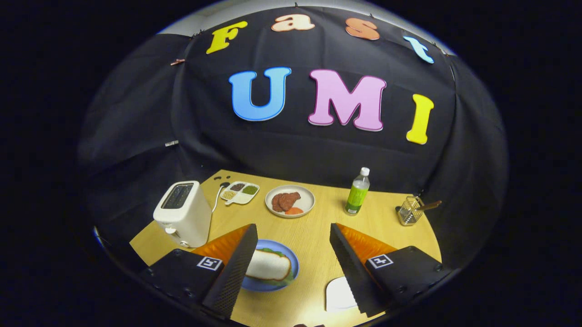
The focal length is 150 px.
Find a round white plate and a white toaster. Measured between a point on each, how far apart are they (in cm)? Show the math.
Round white plate: pixel (303, 203), depth ≈ 60.4 cm
White toaster: pixel (183, 212), depth ≈ 29.5 cm
Difference in the image plane ≈ 33.3 cm
Depth difference = 60.4 − 29.5 = 30.9 cm
Straight-line distance = √(difference in the image plane² + depth difference²) = √(33.3² + 30.9²) = 45.4 cm
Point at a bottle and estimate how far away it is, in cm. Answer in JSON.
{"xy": [360, 185], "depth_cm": 47.3}
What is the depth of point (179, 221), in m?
0.27
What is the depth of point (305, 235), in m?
0.45
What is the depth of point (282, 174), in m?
0.83
